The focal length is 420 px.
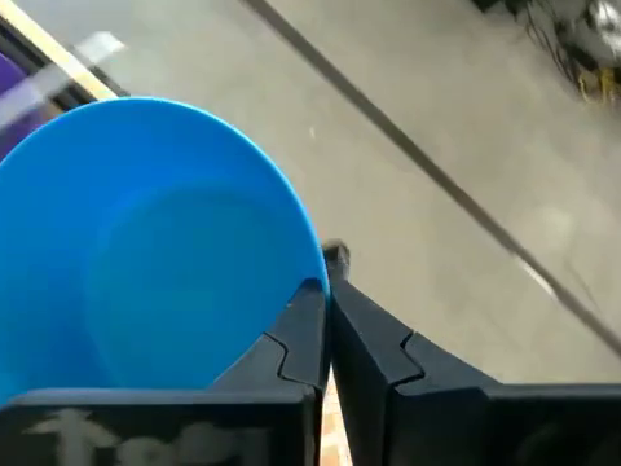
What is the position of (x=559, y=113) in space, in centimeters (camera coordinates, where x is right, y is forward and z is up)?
(127.6, 219.2, 61.4)

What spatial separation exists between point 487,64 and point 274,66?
45.01 inches

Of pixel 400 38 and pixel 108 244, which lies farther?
pixel 400 38

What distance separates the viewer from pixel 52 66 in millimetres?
319

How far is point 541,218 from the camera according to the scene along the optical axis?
189.1 cm

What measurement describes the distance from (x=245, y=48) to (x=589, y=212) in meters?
1.758

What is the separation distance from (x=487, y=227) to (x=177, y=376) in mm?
1757

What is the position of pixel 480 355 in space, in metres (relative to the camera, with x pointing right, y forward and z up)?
(0.601, 1.510, -0.433)

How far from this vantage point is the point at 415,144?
5.562 feet

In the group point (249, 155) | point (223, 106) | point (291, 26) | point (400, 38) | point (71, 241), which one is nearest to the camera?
point (249, 155)

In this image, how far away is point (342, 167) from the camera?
1.504 meters

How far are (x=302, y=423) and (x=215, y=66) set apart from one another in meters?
1.524

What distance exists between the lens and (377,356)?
2.68 inches

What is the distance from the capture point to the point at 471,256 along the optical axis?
64.58 inches

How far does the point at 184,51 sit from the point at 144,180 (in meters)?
1.417

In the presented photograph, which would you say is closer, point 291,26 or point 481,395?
point 481,395

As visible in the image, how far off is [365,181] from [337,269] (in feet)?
3.989

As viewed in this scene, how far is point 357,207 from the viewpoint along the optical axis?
147.8cm

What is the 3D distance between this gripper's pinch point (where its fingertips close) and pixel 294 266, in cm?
3.0

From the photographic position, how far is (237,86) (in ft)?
4.664

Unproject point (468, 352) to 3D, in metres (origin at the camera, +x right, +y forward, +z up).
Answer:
(0.553, 1.491, -0.418)

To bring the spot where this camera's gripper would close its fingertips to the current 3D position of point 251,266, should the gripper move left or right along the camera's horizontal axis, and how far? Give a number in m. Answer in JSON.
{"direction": "left", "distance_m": 0.026}

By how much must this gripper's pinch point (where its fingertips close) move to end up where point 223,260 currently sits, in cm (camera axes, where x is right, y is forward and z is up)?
(-3.6, 3.4, 0.9)

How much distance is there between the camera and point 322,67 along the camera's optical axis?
1612mm

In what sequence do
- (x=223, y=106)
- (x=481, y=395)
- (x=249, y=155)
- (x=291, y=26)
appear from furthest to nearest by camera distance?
(x=291, y=26), (x=223, y=106), (x=249, y=155), (x=481, y=395)

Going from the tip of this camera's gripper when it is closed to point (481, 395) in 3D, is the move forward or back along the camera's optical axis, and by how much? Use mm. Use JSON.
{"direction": "back", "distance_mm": 70}

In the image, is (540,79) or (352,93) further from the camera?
(540,79)
